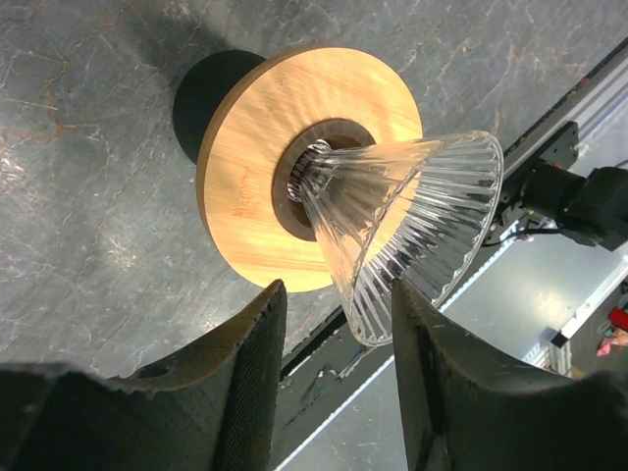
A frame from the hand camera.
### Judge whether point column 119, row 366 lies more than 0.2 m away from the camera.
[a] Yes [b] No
a

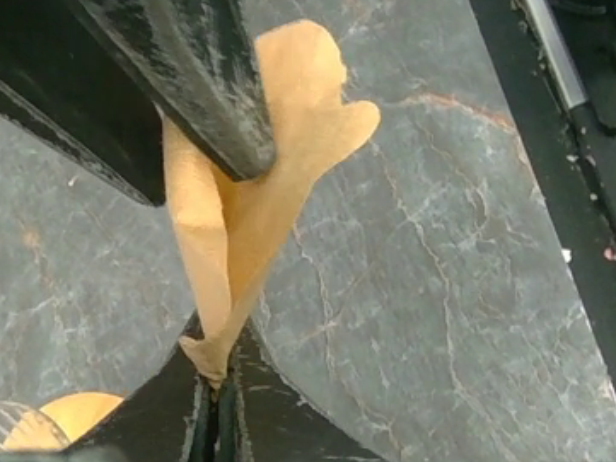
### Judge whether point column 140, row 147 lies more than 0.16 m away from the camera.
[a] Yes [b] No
b

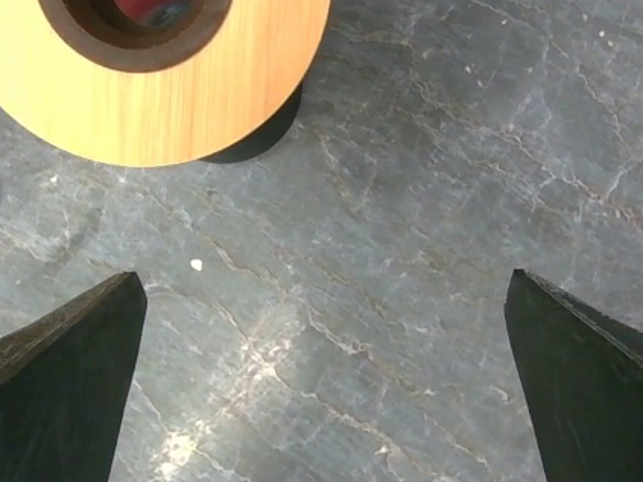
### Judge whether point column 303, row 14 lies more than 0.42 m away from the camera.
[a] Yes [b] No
b

